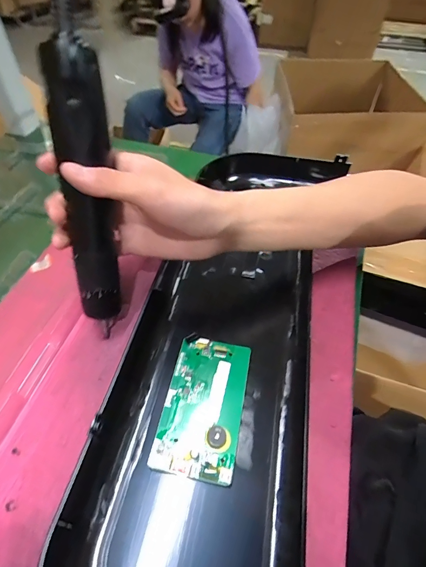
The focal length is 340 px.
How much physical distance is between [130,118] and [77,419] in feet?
4.691

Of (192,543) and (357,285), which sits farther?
(357,285)

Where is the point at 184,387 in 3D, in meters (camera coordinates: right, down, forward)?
(-0.023, 0.084, 0.274)

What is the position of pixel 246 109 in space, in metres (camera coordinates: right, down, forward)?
(0.125, -0.646, 1.251)

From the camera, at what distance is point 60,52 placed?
200 millimetres

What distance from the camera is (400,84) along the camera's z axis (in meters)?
1.546

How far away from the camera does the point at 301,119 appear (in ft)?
3.826

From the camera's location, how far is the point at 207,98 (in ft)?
4.827

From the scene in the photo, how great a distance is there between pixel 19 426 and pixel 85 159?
0.206 metres

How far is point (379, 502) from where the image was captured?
36.8 cm

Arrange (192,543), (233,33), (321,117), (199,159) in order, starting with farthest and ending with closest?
1. (233,33)
2. (321,117)
3. (199,159)
4. (192,543)

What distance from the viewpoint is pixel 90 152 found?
0.759 ft

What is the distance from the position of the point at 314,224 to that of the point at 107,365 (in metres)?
0.218

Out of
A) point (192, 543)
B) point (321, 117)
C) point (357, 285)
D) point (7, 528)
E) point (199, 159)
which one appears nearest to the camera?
point (7, 528)

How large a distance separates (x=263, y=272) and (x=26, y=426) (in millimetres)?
263

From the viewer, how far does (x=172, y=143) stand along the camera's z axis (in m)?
1.883

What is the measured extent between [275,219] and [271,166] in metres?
0.197

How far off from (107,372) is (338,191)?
0.840 feet

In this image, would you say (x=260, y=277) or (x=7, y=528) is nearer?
(x=7, y=528)

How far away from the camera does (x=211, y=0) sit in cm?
117.8

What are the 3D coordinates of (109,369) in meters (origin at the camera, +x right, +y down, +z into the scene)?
(-0.089, 0.074, 0.291)

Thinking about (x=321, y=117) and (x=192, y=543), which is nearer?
(x=192, y=543)

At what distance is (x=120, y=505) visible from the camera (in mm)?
229
